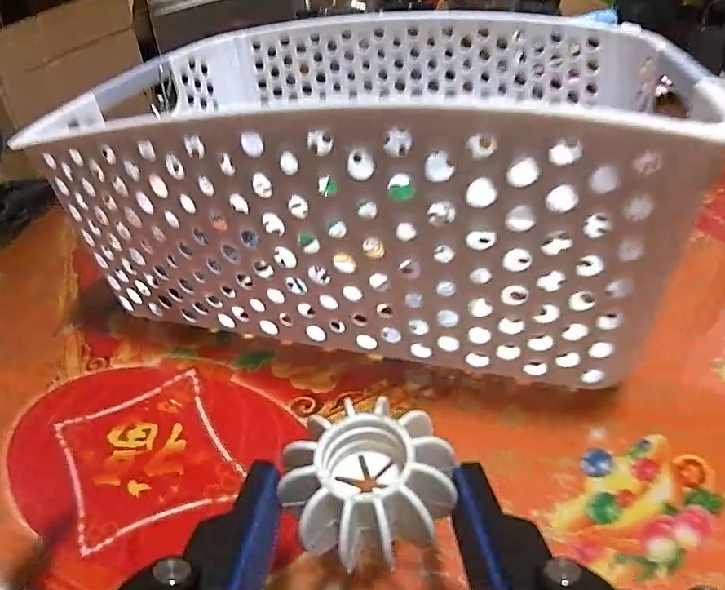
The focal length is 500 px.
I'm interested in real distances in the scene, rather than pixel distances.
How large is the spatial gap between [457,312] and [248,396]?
0.340 ft

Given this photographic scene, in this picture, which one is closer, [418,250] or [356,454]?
[356,454]

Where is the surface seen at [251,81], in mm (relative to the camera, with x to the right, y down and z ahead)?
(-82, -160, 344)

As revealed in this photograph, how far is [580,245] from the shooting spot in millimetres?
139

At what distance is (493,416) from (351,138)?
0.123 metres

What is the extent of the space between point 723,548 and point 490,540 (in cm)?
12.7

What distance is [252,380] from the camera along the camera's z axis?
0.225 m

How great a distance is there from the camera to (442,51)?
29.5cm

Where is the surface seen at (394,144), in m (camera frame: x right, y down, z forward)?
(0.009, -0.041, 0.134)

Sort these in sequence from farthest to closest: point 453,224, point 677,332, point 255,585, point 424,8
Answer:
point 424,8, point 677,332, point 453,224, point 255,585

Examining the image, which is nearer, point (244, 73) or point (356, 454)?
point (356, 454)

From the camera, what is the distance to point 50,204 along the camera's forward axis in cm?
44.5

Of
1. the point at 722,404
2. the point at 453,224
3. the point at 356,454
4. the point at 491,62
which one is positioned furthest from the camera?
the point at 491,62

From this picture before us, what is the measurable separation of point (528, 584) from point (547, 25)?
11.79 inches

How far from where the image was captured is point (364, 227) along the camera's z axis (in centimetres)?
15.8

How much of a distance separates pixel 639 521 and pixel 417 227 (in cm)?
13.0

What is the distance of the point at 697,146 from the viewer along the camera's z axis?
104 millimetres

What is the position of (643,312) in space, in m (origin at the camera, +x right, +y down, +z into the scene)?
(0.095, 0.004, 0.152)

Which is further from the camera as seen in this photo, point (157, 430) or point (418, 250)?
point (157, 430)

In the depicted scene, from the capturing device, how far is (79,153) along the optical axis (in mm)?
176

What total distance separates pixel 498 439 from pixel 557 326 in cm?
5.2

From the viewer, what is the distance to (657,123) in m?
0.105

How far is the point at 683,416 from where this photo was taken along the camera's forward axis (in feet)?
0.584
